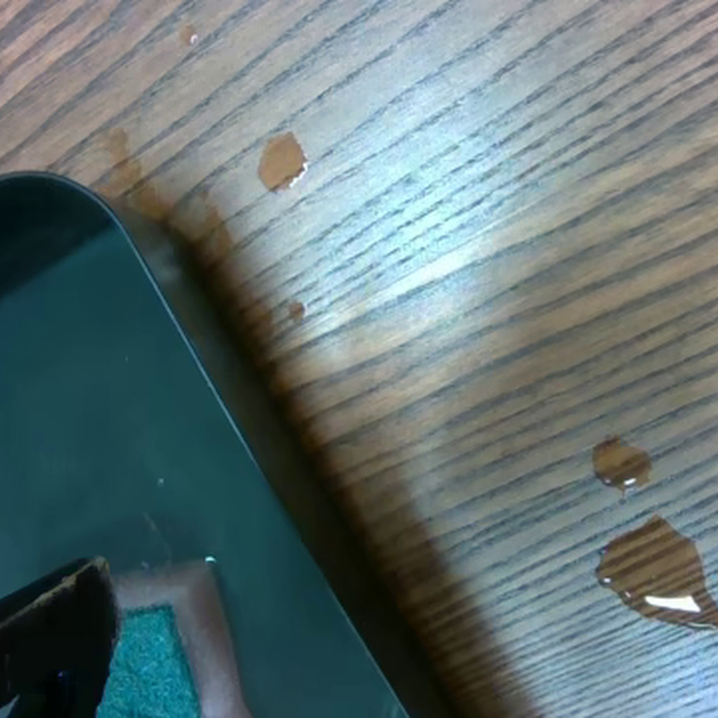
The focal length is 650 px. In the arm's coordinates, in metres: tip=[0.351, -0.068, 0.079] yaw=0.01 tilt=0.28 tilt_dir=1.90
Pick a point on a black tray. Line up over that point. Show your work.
Black tray: at (36, 425)
Where the gripper would land: (452, 433)
Gap right in the picture ~ -0.122 m
Gap up in the picture ~ -0.001 m
Picture right, in the arm's axes = (cos(yaw), sin(yaw)) = (cos(0.01), sin(0.01)) = (1.000, 0.010)
Picture up, in the arm's axes = (-sin(yaw), cos(yaw)) = (-0.010, 1.000)
Move = gap right * picture right + gap up * picture up = -0.122 * (1.000, 0.010) + (-0.001) * (-0.010, 1.000) = (-0.122, -0.002) m
Goal = tip + move = (0.351, -0.068) + (-0.122, -0.002) = (0.229, -0.070) m
Distance to move = sqrt((-0.122)**2 + (-0.002)**2) = 0.122 m
Already lined up (within 0.02 m)? 0.122 >= 0.02, so no
